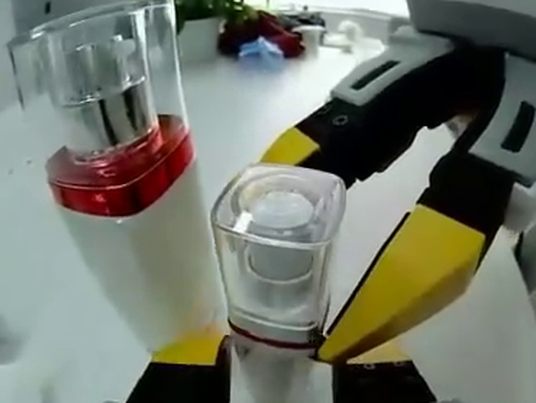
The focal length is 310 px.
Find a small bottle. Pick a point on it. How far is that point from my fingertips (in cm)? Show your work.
Where the fingertips would meet: pixel (265, 323), depth ≈ 12.4 cm
Small bottle: pixel (278, 213), depth ≈ 6.8 cm
Ahead = object depth - fingertip depth = 6.8 - 12.4 = -5.6 cm
Right of the fingertips ≈ 0.4 cm
Down from the fingertips ≈ -4.9 cm
Straight-line distance = √(ahead² + right² + down²) = √((-5.6)² + 0.4² + (-4.9)²) = 7.5 cm
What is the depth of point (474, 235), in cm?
6.5
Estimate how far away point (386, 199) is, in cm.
27.2
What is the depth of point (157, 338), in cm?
10.4
